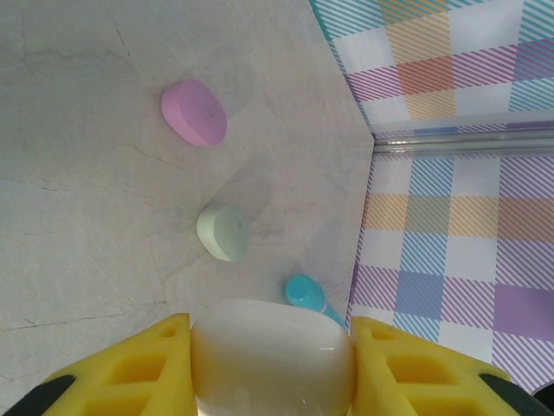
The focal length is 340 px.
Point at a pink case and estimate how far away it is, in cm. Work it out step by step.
Position in the image: (194, 112)
Opposite edges: (168, 87), (222, 140)
Apparent size = sqrt((222 - 168)**2 + (140 - 87)**2) = 76 px
Actual size ~ 5.9 cm
Distance = focal length * actual size / apparent size = 340 * 5.9 / 76 = 26.4 cm
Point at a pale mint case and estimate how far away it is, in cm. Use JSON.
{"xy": [223, 232], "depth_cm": 30.0}
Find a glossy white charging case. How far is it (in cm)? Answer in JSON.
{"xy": [273, 364], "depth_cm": 7.4}
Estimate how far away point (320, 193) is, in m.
0.537
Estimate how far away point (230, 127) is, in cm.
34.1
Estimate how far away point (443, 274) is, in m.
0.691
